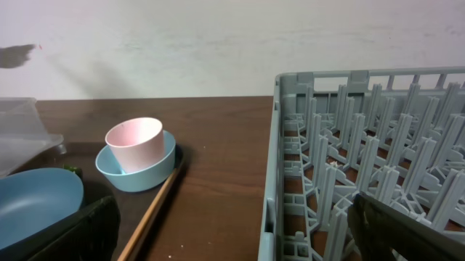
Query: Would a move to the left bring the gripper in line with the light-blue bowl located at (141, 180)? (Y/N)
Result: Y
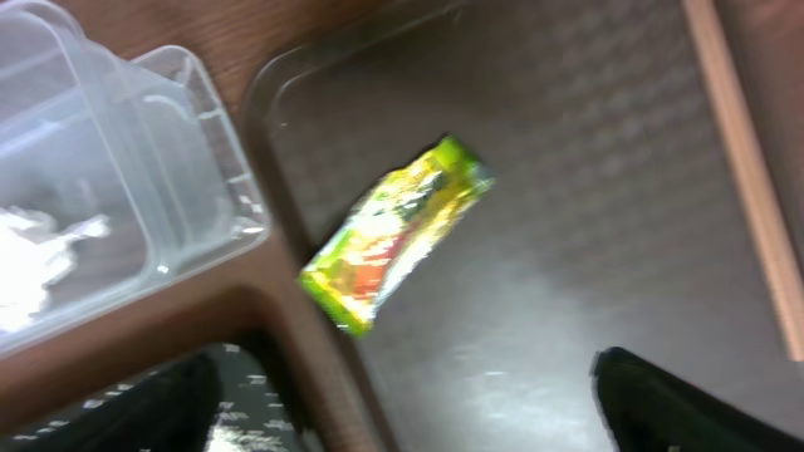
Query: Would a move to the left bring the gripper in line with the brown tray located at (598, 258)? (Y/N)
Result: N
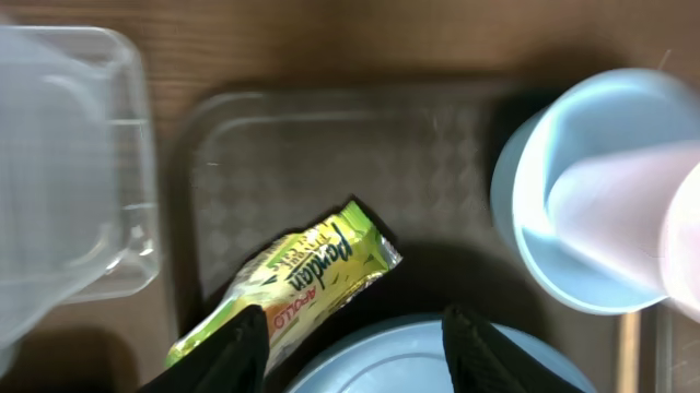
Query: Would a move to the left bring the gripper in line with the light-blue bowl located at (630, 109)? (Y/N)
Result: N
